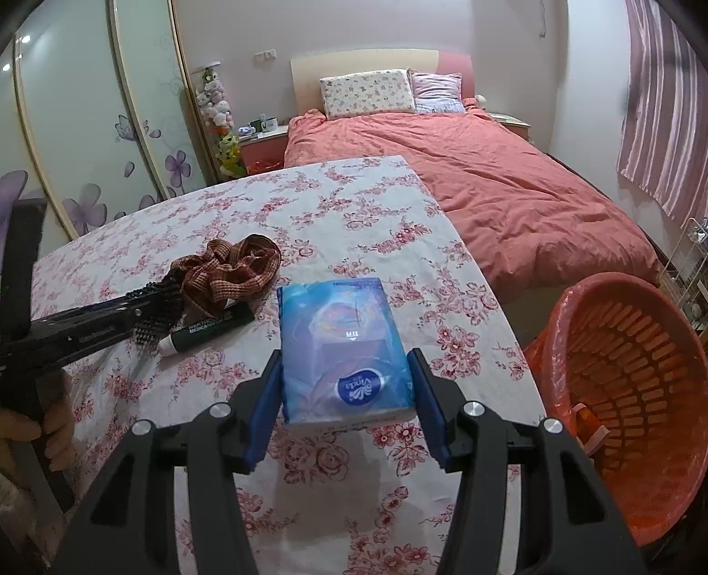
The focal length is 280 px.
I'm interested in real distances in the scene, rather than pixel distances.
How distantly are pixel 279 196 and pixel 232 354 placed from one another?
0.775 feet

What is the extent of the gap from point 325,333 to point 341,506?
9.2cm

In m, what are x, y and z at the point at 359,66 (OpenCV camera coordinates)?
(0.050, -1.703, 1.662)

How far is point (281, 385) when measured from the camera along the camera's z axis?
10.2 cm

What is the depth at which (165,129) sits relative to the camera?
54.28 inches

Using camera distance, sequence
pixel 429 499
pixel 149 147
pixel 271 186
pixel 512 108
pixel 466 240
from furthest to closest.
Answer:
pixel 512 108 > pixel 149 147 > pixel 466 240 > pixel 271 186 > pixel 429 499

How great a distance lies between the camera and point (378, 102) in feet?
5.62

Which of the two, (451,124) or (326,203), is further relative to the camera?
(451,124)

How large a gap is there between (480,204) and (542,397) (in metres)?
0.75

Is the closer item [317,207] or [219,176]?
[317,207]

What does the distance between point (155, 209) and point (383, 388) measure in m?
0.51

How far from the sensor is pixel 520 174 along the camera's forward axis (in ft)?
3.12

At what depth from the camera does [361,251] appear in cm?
24.8

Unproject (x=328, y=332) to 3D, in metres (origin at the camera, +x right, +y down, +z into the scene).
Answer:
(-0.011, 0.019, 0.117)

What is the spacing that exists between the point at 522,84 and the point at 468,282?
2925 millimetres

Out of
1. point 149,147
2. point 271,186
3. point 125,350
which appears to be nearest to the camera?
point 125,350

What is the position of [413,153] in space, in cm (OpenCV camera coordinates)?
(27.1, -61.3, 115.4)

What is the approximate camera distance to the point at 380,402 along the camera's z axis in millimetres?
97

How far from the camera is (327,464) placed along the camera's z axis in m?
0.13

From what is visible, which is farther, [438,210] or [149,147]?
[149,147]

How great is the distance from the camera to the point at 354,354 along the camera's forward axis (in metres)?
0.11

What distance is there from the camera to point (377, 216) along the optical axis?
28.7 cm

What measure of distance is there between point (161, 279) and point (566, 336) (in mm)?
388
